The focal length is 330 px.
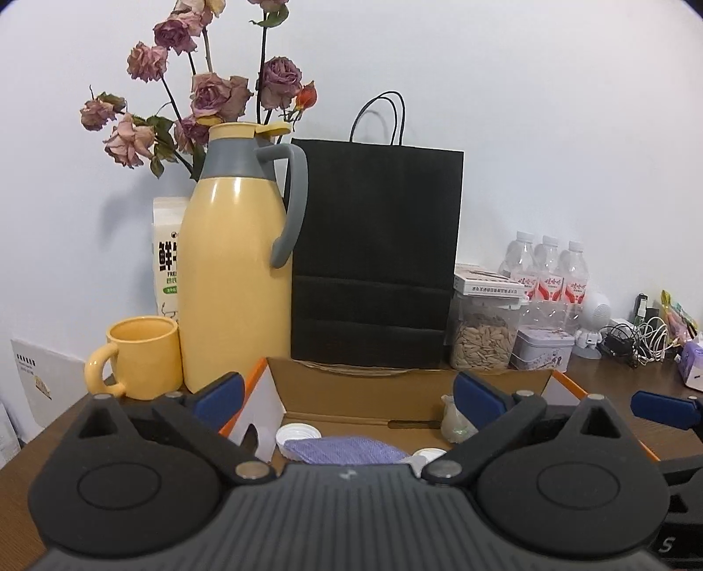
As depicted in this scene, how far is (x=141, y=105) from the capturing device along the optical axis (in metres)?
0.504

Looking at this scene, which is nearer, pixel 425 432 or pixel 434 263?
pixel 425 432

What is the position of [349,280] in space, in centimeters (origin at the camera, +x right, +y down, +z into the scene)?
(0.0, -1.8, 47.3)

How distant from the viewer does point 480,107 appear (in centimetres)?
51.0

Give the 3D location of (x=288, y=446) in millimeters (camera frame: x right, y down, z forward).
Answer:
(-49, 123, 240)

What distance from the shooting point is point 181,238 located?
1.059 feet

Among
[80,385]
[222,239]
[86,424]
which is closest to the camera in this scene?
[86,424]

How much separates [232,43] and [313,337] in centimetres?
58.9

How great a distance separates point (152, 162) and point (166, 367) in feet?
0.904

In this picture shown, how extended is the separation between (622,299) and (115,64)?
133.2 cm

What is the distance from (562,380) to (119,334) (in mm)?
532

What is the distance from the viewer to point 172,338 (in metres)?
0.341

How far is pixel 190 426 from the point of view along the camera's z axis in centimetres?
7.4

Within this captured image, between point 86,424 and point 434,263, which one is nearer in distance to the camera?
point 86,424

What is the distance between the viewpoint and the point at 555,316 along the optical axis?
1.766 ft

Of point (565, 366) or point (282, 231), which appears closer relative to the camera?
point (282, 231)

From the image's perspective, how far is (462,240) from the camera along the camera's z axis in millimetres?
569

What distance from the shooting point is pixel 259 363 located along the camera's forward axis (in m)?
0.302

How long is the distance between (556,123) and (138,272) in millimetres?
921

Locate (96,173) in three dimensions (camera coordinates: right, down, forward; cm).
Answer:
(-57.0, -27.0, 53.6)

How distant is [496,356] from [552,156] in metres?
0.418

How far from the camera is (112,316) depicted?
23.84 inches

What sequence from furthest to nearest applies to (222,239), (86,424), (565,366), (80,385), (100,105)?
(80,385), (565,366), (100,105), (222,239), (86,424)
